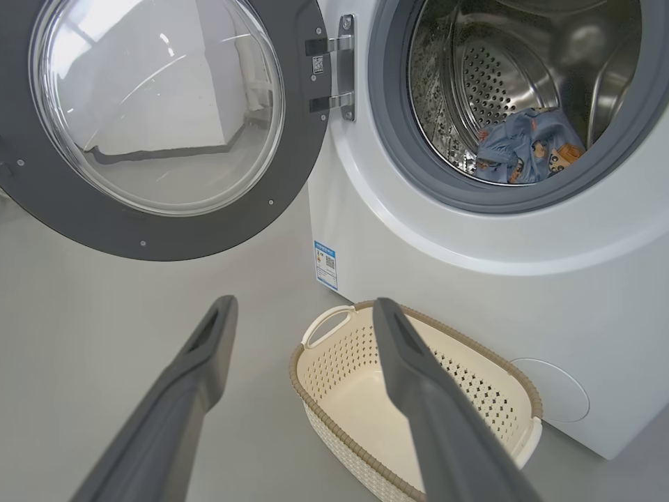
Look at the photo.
- Estimate how far point (658, 33) lies from point (496, 19) in the physical scene. Report lengths in inches.
- 16.2 inches.
- Guess how far point (533, 92) is from the lens. Report lengths in inches.
- 24.5 inches.
- Going by depth from the camera, is point (496, 19) the nearer one relative to point (220, 413)? Return a boolean.
- False
- Determine whether point (16, 124) is positioned at a distance of less than 6 inches from the camera. Return a boolean.
- False
